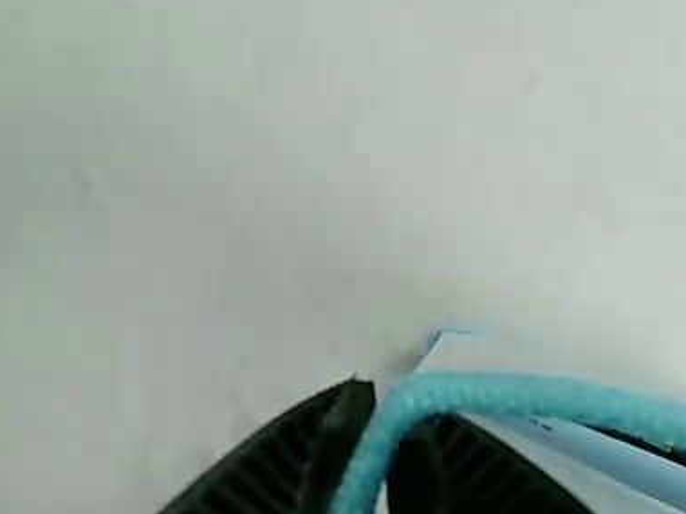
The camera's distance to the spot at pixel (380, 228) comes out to 26.8 centimetres.
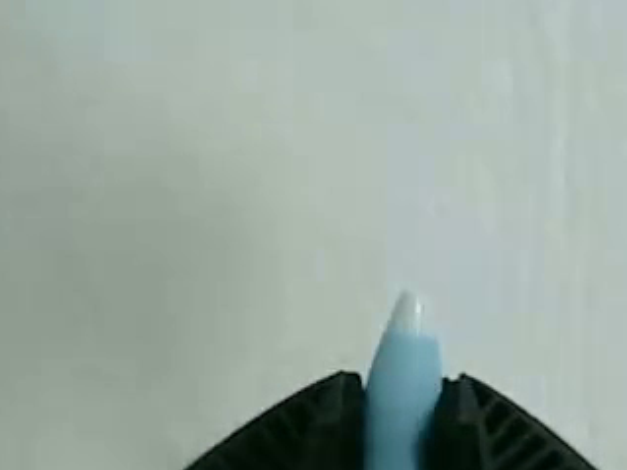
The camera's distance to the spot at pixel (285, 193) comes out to 21.9 centimetres.
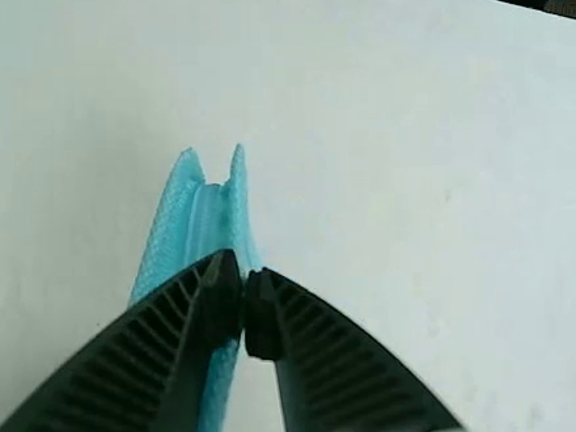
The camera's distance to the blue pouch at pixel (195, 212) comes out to 18.2 centimetres.
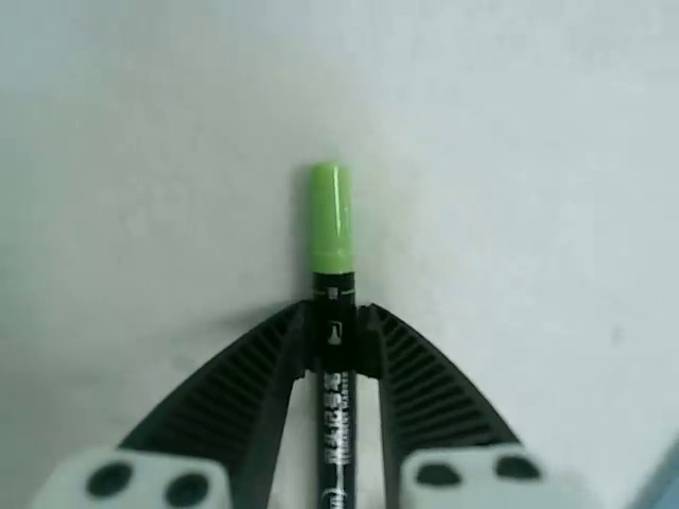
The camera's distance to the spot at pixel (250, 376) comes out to 10.1 centimetres.
